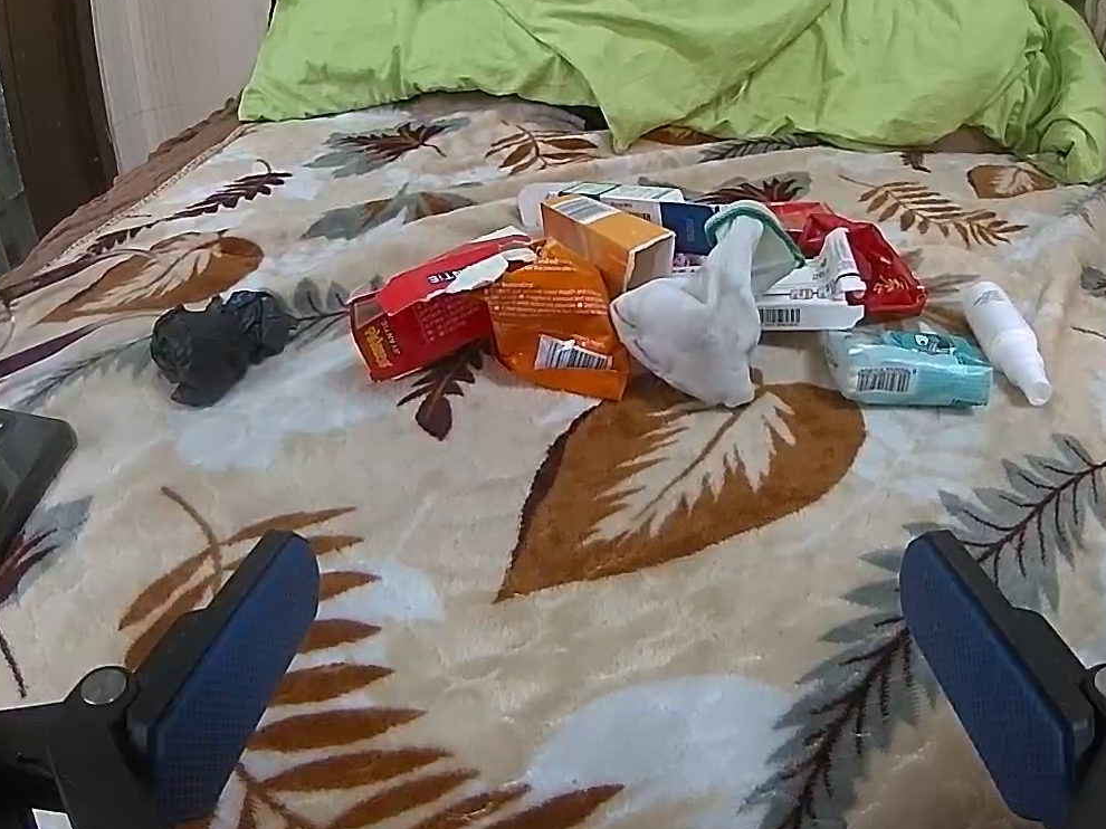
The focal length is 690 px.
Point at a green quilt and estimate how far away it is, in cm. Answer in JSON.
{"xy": [669, 7], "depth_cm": 64.9}
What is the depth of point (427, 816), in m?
0.15
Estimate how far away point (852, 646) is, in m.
0.19
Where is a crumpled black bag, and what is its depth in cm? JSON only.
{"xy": [220, 341], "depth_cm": 29.1}
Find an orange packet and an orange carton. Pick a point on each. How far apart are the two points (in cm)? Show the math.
Orange packet: pixel (554, 330), depth ≈ 30.0 cm
Orange carton: pixel (610, 241), depth ≈ 33.1 cm
Gap across the image ≈ 4.9 cm
Depth gap = 33.1 − 30.0 = 3.1 cm
Distance = √(gap across the image² + depth gap²) = √(4.9² + 3.1²) = 5.8 cm
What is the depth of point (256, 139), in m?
0.66
